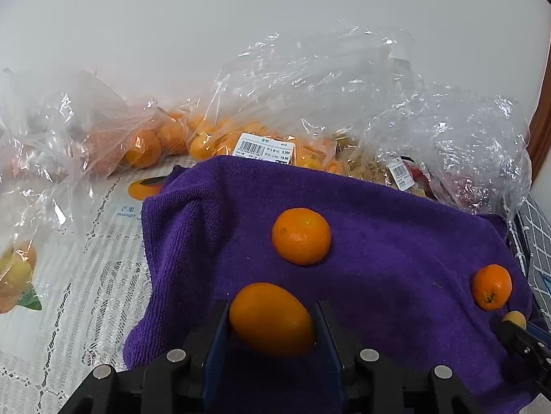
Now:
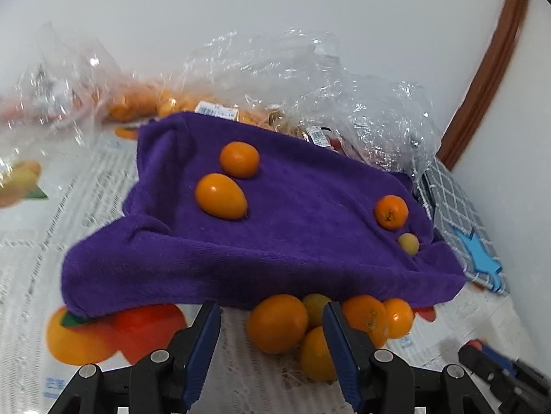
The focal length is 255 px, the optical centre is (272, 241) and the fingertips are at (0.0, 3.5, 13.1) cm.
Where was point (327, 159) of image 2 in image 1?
[414, 210]
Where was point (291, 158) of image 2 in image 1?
[369, 213]
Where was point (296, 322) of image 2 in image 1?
out of view
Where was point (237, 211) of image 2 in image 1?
[297, 341]
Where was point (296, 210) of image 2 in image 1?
[380, 313]
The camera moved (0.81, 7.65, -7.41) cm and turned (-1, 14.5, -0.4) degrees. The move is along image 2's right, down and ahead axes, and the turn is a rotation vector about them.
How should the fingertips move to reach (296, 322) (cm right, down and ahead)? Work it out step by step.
In image 1: out of view, so can't triangulate
Depth: about 13.2 cm
Right of the camera = (x - centre x) * depth / focal length = (296 - 272) * 13.2 / 255 = 1.2 cm
Down from the camera = (y - centre y) * depth / focal length = (322 - 241) * 13.2 / 255 = 4.2 cm
From the fingertips = (right, down, depth) - fingertips = (1.2, 4.2, 13.2) - (0.0, 3.5, 13.1) = (1.2, 0.7, 0.1) cm
Would the fingertips close on that exact spot? yes
